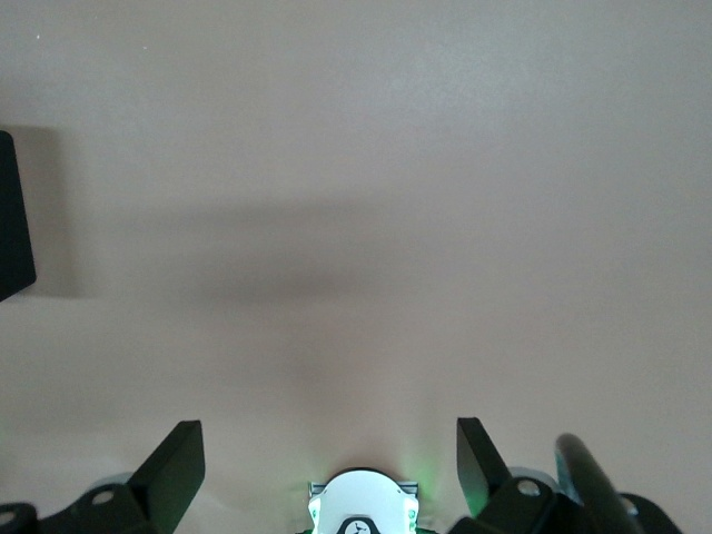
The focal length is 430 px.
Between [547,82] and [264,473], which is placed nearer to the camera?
[547,82]

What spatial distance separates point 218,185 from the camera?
23.59 inches

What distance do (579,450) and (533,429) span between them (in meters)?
0.61

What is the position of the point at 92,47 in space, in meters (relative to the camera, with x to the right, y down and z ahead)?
(-0.346, -0.288, 0.554)

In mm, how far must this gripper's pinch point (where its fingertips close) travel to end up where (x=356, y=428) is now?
581

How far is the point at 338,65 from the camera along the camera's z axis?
54.5cm

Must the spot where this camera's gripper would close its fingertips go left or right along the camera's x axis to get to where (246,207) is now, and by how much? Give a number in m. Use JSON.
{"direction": "left", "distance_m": 0.148}

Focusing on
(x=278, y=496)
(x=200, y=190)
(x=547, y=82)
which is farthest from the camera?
(x=278, y=496)

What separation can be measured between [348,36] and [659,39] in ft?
1.24

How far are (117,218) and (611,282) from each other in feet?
2.35

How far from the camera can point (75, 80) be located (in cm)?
56.7

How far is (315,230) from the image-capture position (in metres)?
0.61

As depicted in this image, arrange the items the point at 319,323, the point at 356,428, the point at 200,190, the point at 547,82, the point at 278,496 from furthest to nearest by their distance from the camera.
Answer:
the point at 278,496 → the point at 356,428 → the point at 319,323 → the point at 200,190 → the point at 547,82

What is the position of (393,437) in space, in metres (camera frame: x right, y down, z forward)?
(0.057, 0.279, 0.708)

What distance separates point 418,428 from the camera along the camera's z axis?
700mm

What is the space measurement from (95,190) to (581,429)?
0.82 metres

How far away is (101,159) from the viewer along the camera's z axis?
597 mm

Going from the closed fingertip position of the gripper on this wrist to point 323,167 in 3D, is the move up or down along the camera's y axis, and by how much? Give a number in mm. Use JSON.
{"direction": "up", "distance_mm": 197}

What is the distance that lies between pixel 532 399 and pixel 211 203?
56.9 centimetres

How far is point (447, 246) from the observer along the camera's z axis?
607 millimetres

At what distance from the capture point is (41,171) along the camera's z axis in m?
0.61

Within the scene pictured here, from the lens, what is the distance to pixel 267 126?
0.57m

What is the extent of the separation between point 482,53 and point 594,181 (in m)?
0.22

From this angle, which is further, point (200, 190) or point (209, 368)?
point (209, 368)

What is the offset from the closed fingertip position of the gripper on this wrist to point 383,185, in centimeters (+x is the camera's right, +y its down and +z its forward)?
(4.4, -17.3, 42.3)

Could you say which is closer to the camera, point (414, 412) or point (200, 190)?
point (200, 190)

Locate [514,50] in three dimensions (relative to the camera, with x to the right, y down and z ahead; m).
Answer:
(0.193, -0.270, 0.529)
